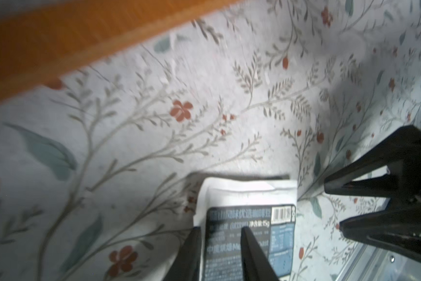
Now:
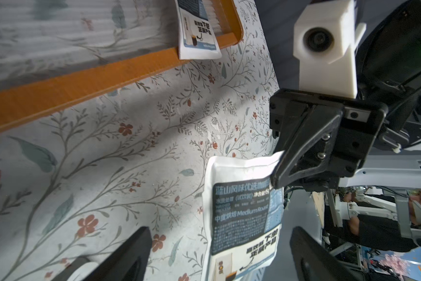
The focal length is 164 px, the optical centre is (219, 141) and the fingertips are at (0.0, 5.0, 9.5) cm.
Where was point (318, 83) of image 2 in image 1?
out of view
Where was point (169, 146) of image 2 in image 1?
[247, 139]
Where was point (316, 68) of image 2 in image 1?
out of view
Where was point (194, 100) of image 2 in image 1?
[293, 57]
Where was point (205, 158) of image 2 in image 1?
[303, 159]
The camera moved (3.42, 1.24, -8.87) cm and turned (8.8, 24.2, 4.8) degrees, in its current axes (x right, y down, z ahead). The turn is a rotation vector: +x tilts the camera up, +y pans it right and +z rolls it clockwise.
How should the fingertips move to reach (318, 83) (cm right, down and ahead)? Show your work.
Match in image 1: out of view, so can't triangulate
Estimated depth ≈ 14.5 cm
Right of the camera ≈ 8.8 cm
Down from the camera ≈ -4.8 cm
From the fingertips = (right, down, depth) − fingertips = (8.8, -4.8, 14.5) − (0.0, 5.0, 9.5) = (8.8, -9.8, 5.0) cm
Between the fingers? no
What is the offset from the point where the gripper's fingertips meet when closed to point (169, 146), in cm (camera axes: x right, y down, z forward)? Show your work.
Match in image 1: (247, 139)
Lens distortion: small
Corrected for the turn = (247, 139) rotated by (-8.8, -24.2, -4.8) degrees = (177, 165)
Shift in y = 165 − 146 = 19 px
Pixels from centre = 165 − 141 = 24 px
Depth = (focal length × move down − pixels from centre × move ahead) / shift = (164 × 1.24 − 24 × (-8.87)) / 19 = (203.36 − (-212.88)) / 19 = 416.24 / 19 = 21.9 cm
Right of the camera = (x − centre x) × depth / focal length = (169 − 219) × 21.9 / 164 = -6.7 cm
Down from the camera = (y − centre y) × depth / focal length = (146 − 141) × 21.9 / 164 = 0.7 cm
From the fingertips = (right, down, depth) − fingertips = (-6.7, 0.7, 21.9) − (0.0, 5.0, 9.5) = (-6.7, -4.3, 12.4) cm
Between the fingers? no
